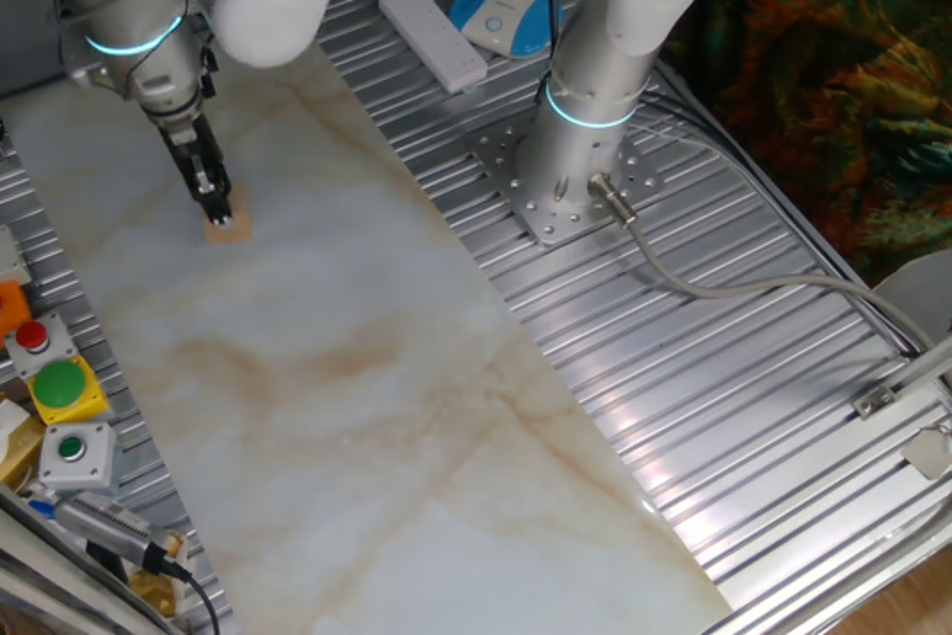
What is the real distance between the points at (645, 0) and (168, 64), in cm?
51.2
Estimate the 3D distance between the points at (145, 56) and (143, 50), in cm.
0.7
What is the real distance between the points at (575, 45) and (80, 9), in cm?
56.9
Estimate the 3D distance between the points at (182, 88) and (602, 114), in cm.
53.7
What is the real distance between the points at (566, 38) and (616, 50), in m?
0.072
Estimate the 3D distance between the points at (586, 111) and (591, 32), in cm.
12.0
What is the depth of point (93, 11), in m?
0.747
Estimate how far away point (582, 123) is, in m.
1.082
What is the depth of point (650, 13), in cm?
91.3
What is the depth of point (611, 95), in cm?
103.3
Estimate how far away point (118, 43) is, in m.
0.780
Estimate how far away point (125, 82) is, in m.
0.830
